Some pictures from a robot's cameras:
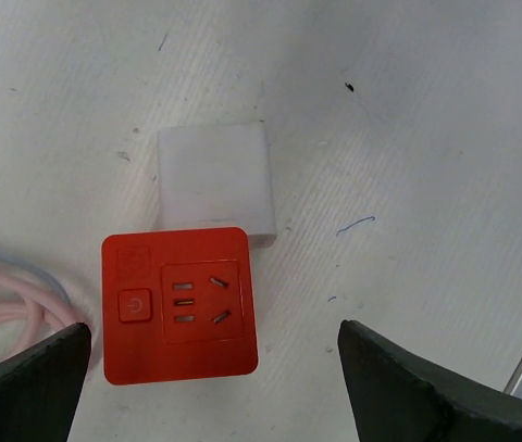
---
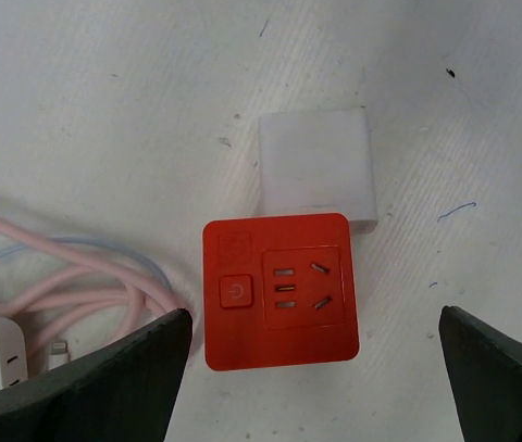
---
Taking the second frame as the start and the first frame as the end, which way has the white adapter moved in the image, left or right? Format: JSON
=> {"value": "left"}
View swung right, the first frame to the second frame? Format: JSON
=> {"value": "no"}
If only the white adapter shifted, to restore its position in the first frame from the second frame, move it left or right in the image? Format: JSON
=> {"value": "left"}
